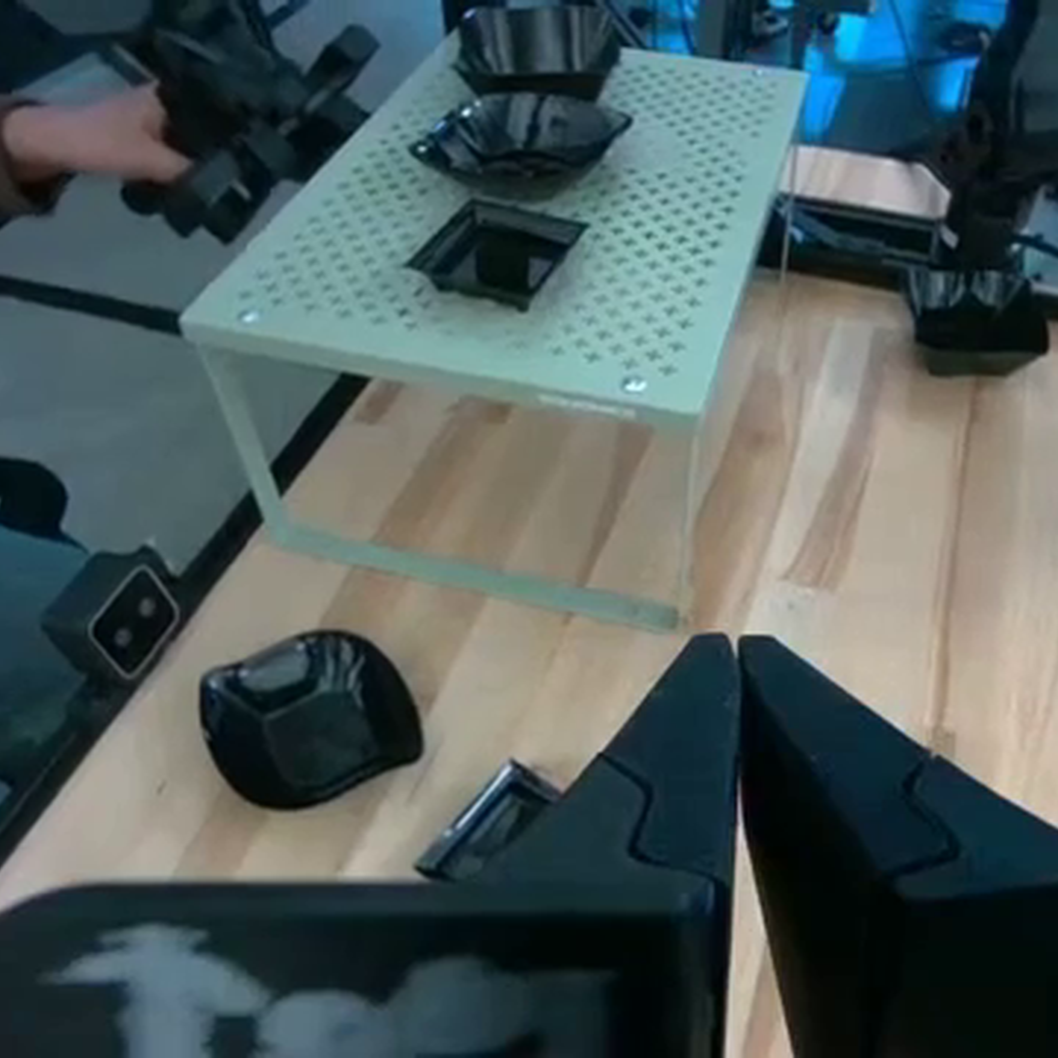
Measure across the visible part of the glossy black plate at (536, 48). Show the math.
True size ≈ 8.8 cm
Edges: (459, 52), (618, 52)
Size in the image = 618 - 459 = 159 px
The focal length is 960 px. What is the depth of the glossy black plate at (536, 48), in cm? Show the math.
Distance from the camera = focal length · true size / size in the image = 960 · 8.8 / 159 = 53.1 cm
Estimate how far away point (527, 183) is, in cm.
47.6
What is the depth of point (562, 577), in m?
0.511
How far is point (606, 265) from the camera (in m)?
0.439
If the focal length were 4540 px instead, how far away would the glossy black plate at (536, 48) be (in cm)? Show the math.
Distance from the camera = focal length · true size / size in the image = 4540 · 8.8 / 159 = 251.3 cm
